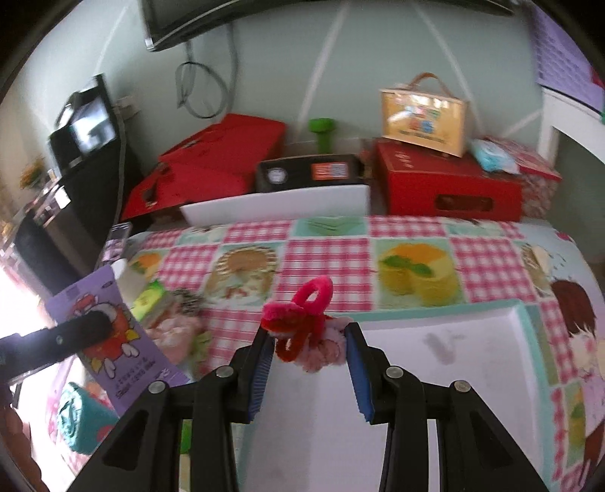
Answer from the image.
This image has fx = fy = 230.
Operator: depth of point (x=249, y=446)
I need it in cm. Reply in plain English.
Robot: The z-distance from the camera to point (x=249, y=446) is 16.5 cm.
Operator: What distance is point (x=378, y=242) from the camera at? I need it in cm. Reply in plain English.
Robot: The z-distance from the camera to point (x=378, y=242) is 31.6 cm.
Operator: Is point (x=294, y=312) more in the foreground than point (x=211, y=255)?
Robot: yes
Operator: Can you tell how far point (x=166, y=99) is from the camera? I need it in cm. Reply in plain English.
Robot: The depth of point (x=166, y=99) is 51.7 cm.
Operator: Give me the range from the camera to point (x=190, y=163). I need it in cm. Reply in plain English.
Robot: The distance from the camera to point (x=190, y=163) is 40.1 cm.
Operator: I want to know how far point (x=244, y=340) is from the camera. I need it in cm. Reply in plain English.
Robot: From the look of it, point (x=244, y=340) is 25.2 cm from the camera.
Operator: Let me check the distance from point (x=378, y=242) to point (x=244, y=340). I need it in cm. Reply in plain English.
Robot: As the crow flies, point (x=378, y=242) to point (x=244, y=340) is 21.9 cm.
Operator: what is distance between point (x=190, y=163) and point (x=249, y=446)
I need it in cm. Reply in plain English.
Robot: Point (x=190, y=163) and point (x=249, y=446) are 48.4 cm apart.
